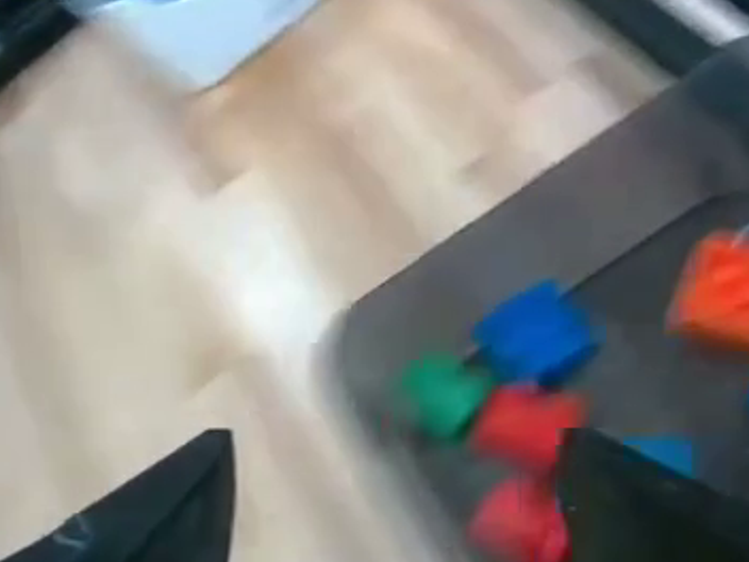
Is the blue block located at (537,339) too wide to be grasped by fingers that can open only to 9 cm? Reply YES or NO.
NO.
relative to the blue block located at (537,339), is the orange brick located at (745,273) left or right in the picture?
Right.
